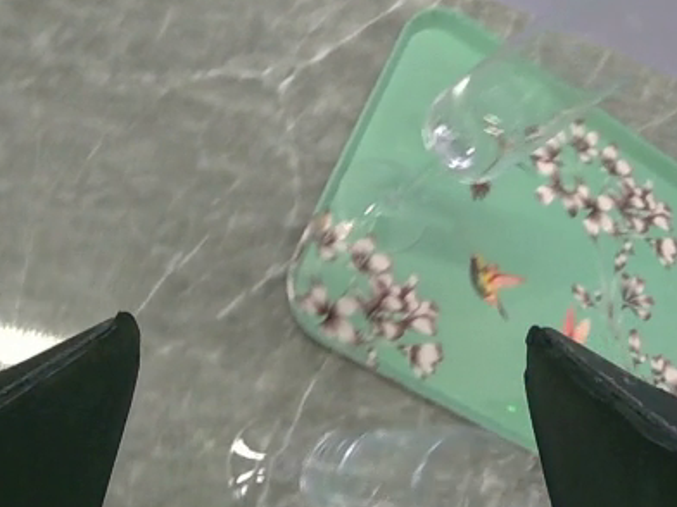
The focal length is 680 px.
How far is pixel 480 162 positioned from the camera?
39.3 centimetres

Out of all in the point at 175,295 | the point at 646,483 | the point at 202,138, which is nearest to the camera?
the point at 646,483

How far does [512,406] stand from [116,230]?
1.028ft

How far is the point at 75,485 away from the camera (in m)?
0.119

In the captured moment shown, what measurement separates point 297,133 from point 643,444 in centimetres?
44.0

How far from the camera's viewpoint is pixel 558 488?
12.4 centimetres

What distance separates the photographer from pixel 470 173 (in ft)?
1.299

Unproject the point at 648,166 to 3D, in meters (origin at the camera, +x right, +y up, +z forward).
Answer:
(0.290, 0.082, 0.623)

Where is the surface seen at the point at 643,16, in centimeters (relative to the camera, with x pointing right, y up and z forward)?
(27.8, 21.6, 60.6)

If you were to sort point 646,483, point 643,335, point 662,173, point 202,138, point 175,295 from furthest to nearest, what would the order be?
point 662,173
point 643,335
point 202,138
point 175,295
point 646,483

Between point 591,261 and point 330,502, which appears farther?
point 591,261

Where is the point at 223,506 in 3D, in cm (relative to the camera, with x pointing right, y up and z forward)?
(-7.2, -15.9, 42.6)

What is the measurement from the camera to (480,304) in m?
0.521

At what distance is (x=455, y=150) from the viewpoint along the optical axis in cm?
39.1

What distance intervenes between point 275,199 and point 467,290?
16.3 centimetres

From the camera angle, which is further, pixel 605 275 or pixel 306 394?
pixel 605 275

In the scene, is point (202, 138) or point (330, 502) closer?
point (330, 502)

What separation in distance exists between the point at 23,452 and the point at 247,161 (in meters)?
0.398

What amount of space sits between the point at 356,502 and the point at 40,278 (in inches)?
9.89

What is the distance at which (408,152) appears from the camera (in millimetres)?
533

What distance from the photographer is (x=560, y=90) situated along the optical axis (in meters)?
0.589

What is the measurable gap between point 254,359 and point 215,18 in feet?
0.833

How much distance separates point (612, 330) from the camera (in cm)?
56.1
